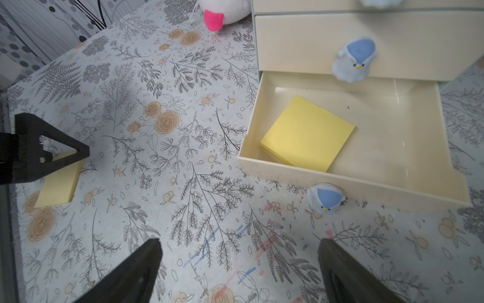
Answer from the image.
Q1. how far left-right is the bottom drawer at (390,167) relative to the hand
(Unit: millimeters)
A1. Right 159 mm

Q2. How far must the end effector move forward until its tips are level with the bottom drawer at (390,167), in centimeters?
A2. 9.3 cm

